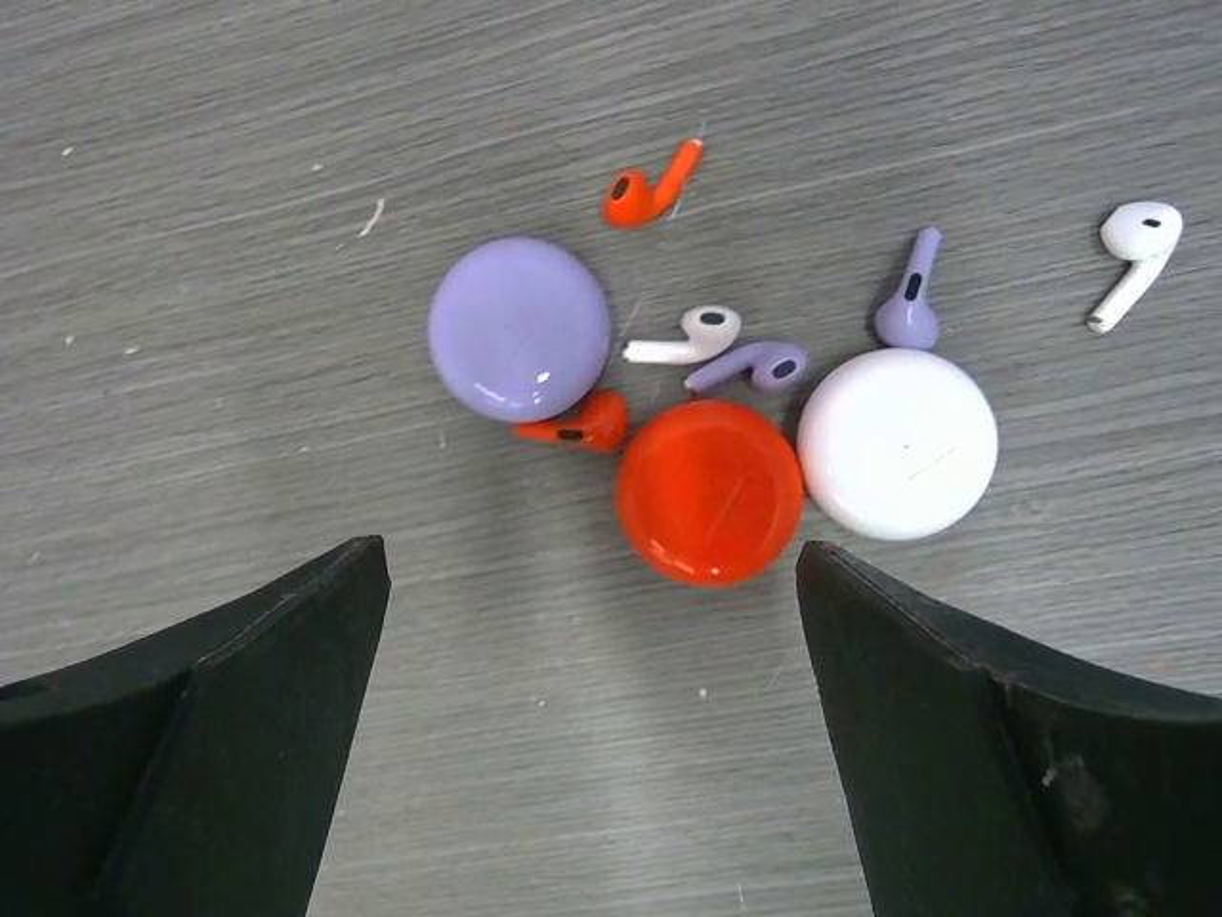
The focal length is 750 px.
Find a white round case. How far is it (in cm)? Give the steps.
Location: (898, 444)
Edge pixels: (797, 444), (997, 444)
Span in pixels = 997 − 797 = 200 px
True span ≈ 4.8 cm
Depth = focal length × true span ÷ span in pixels = 750 × 4.8 ÷ 200 = 18.0 cm
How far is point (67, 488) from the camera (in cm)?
23.8
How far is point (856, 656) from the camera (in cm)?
11.6
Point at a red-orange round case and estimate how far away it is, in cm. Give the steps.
Location: (709, 491)
Edge pixels: (643, 426), (775, 558)
Span in pixels = √((775 − 643)² + (558 − 426)²) = 187 px
True span ≈ 4.8 cm
Depth = focal length × true span ÷ span in pixels = 750 × 4.8 ÷ 187 = 19.3 cm
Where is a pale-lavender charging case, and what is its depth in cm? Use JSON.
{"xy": [518, 327], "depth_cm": 19.6}
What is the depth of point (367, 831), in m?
0.232
